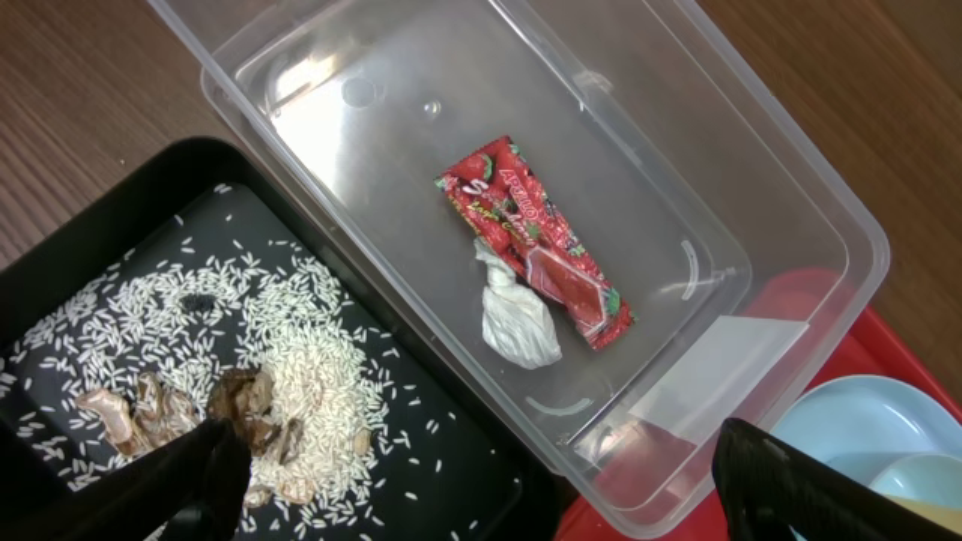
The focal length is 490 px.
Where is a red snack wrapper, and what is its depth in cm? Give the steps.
Position in the image: (492, 188)
Opposite edges: (469, 156), (614, 338)
Apparent span = √((614 − 469)² + (338 − 156)²) = 233 px
Real span ≈ 13.5 cm
Depth = focal length × real span ÷ apparent span = 490 × 13.5 ÷ 233 = 28.4 cm
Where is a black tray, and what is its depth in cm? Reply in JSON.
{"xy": [489, 489], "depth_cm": 27.9}
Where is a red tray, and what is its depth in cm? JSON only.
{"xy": [874, 352], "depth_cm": 33.6}
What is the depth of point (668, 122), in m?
0.290
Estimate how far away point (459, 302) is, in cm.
28.7
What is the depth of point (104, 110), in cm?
26.8
